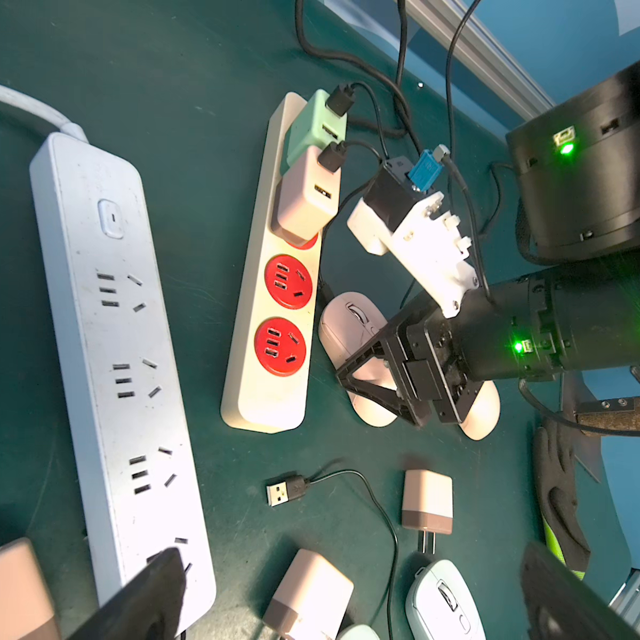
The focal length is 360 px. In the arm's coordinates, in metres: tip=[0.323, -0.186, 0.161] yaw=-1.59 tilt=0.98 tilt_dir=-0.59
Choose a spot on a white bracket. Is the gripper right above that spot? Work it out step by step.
White bracket: at (423, 244)
Where the gripper would land: (204, 513)
Error right in the picture ≈ 0.077 m
Error up in the picture ≈ 0.134 m
Picture right, in the arm's axes = (cos(yaw), sin(yaw)) = (cos(-1.59), sin(-1.59)) = (-0.019, -1.000)
Picture up, in the arm's axes = (-sin(yaw), cos(yaw)) = (1.000, -0.019)
Move = error right × picture right + error up × picture up = 0.077 × (-0.019, -1.000) + 0.134 × (1.000, -0.019) = (0.133, -0.080) m
New position = tip + move = (0.323, -0.186) + (0.133, -0.080) = (0.456, -0.266) m
Distance to move = √(0.133² + (-0.080)²) = 0.155 m
Lined up (within 0.02 m)? 0.155 ≥ 0.02, so no
